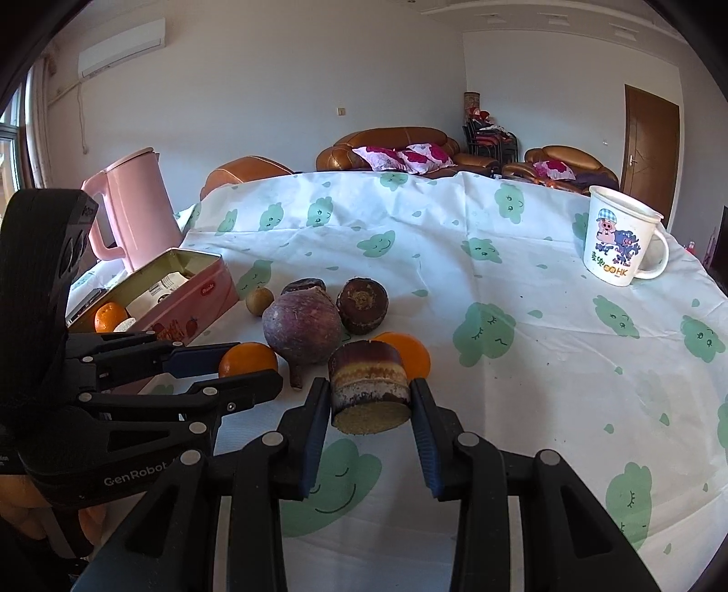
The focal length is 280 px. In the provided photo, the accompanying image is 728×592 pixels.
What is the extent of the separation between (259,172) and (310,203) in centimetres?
107.1

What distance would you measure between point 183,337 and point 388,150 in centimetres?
266.3

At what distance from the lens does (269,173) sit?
1.223m

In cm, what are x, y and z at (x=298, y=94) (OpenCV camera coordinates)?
(-66.8, -210.6, 201.8)

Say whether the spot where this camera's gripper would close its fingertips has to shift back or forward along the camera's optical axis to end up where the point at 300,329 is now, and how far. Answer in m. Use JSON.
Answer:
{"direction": "forward", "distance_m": 0.029}

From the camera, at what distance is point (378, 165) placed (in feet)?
7.201

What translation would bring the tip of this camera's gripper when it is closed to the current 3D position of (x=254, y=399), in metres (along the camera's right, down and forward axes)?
(-0.060, 0.008, 0.002)

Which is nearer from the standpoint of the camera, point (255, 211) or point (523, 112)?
point (255, 211)

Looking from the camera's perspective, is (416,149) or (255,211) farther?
(416,149)

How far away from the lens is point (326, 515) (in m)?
0.107

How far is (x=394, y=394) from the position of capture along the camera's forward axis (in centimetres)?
10.2

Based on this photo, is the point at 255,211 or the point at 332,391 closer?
the point at 332,391

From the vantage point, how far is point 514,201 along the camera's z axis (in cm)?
32.9

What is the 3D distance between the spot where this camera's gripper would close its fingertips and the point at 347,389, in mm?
27

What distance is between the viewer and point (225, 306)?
0.247 meters

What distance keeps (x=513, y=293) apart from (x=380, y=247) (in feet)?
0.530

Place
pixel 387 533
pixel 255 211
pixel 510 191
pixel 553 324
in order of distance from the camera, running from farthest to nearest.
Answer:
pixel 255 211 → pixel 510 191 → pixel 553 324 → pixel 387 533

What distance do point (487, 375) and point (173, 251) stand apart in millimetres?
378

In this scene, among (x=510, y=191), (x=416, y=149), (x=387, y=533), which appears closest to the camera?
(x=387, y=533)

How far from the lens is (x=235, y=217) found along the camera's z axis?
445 millimetres

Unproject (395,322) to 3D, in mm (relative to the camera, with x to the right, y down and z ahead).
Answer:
(21, 6, 215)

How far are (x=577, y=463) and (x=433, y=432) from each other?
0.355ft

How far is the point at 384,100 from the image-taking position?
2.594 metres

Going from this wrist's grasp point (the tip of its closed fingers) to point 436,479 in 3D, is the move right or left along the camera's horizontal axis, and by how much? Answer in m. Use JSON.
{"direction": "right", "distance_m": 0.018}

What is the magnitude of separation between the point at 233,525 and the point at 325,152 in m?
2.927

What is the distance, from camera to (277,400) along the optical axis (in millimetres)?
164

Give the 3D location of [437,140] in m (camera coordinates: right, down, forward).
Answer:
(0.886, -2.178, 2.958)
